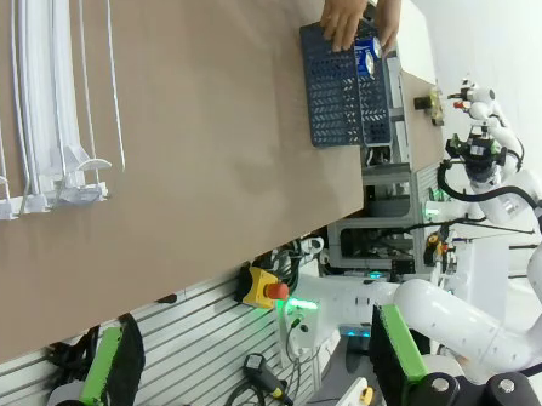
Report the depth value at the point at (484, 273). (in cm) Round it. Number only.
297
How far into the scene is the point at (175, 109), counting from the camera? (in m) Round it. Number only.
0.60
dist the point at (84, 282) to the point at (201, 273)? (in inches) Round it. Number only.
8
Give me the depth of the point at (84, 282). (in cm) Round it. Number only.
46
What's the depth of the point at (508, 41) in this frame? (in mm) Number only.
3723
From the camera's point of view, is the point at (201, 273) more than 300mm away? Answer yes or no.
Yes
